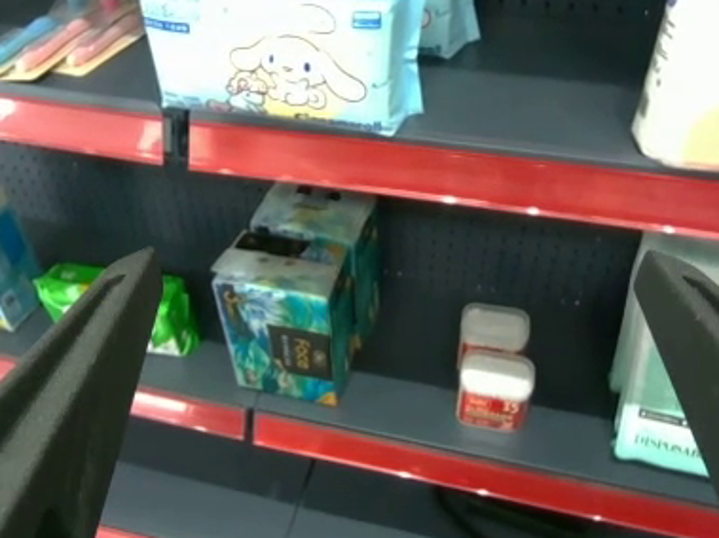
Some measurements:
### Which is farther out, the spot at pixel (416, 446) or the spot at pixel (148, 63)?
the spot at pixel (416, 446)

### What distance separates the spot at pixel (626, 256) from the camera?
approximately 802 mm

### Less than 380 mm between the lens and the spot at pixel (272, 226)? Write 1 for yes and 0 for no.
0

